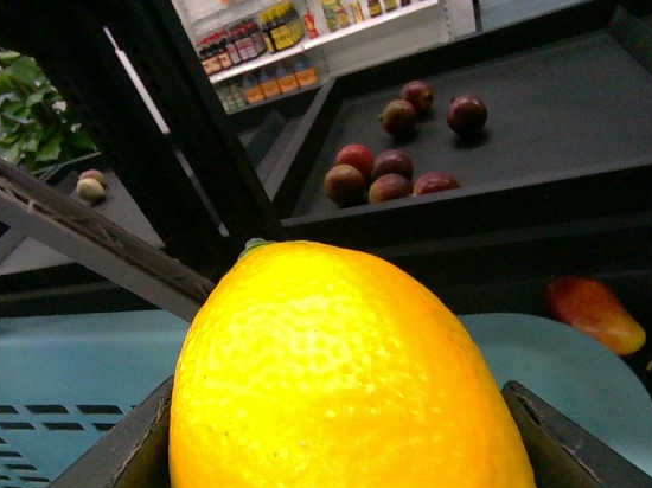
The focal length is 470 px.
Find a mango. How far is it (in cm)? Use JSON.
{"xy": [352, 392], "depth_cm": 6.7}
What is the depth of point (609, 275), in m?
0.583
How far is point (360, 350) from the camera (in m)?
0.069
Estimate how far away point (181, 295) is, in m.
0.163
